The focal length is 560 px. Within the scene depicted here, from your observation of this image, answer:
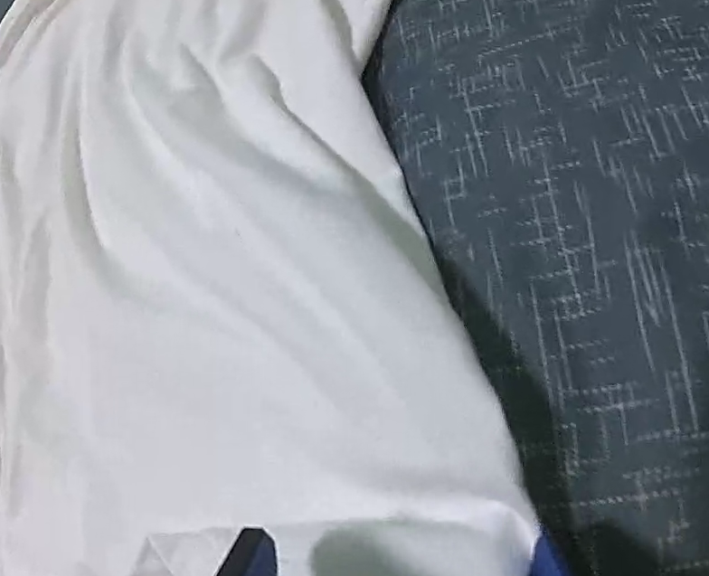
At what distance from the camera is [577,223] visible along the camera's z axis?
0.141m

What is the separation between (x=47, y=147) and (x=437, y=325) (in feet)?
0.966

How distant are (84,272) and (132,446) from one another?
0.318 feet

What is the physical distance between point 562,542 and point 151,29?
1.029 ft

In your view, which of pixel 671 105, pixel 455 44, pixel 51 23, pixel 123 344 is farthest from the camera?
pixel 51 23

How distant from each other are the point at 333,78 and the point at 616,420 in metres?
0.153

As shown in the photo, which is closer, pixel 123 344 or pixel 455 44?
pixel 455 44

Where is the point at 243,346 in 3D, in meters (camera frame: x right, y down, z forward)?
(-0.037, 0.019, 0.182)

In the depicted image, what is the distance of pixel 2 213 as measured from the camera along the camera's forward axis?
1.018 feet

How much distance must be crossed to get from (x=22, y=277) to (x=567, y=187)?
0.284m

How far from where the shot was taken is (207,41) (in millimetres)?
251

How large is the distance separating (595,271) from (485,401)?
45mm

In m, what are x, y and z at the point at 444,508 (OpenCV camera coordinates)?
(0.021, 0.053, 0.125)

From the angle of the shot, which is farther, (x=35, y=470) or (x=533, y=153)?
(x=35, y=470)

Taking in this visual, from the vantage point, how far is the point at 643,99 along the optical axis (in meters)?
0.141

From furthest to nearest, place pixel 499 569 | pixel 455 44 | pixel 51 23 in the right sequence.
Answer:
pixel 51 23
pixel 455 44
pixel 499 569

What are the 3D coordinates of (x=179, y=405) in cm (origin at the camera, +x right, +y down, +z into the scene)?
(-6.4, 4.0, 19.2)

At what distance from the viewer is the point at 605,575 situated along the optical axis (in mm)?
107

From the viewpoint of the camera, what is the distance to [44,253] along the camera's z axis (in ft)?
0.906

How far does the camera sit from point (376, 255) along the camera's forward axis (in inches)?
6.22

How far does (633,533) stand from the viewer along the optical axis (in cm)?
10.7

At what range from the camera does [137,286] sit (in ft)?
0.738

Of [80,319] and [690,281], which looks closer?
[690,281]
